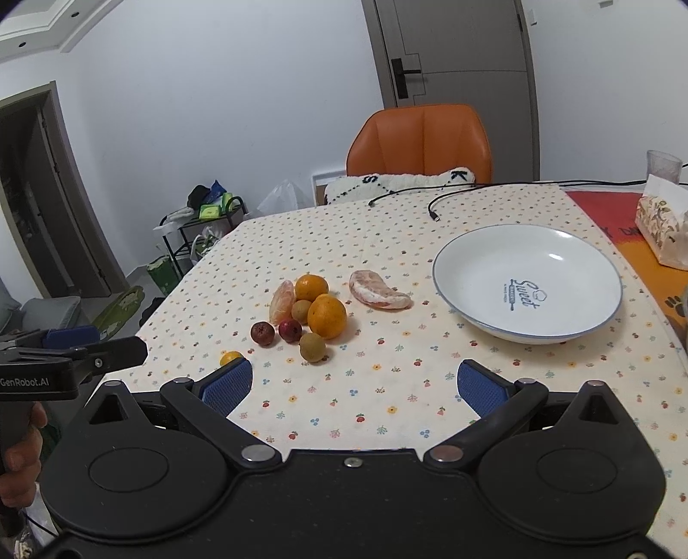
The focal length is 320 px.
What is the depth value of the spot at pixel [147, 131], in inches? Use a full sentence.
The z-distance from the camera to the spot at pixel [147, 131] is 68.2 inches.
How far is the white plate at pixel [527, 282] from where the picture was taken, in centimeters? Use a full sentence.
From the viewpoint of this photo, the white plate at pixel [527, 282] is 32.2 centimeters away.
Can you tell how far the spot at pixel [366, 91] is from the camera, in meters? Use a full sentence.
Looking through the camera, the spot at pixel [366, 91] is about 1.526 meters away.
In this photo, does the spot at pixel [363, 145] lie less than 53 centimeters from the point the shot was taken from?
No
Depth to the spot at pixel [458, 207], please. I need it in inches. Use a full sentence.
Measured from the camera, the spot at pixel [458, 207] is 21.2 inches away.
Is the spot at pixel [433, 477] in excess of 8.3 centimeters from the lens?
No
